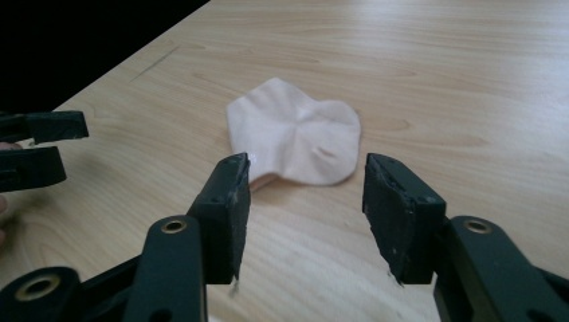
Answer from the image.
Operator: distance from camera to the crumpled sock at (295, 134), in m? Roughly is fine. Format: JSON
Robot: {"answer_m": 0.21}
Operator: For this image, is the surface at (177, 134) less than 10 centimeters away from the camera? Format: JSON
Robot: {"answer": false}
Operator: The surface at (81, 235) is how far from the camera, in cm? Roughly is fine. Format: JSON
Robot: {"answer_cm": 23}
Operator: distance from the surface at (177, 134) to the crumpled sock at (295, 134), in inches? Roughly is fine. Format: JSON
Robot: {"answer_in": 5}
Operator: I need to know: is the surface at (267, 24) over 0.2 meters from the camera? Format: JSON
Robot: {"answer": true}
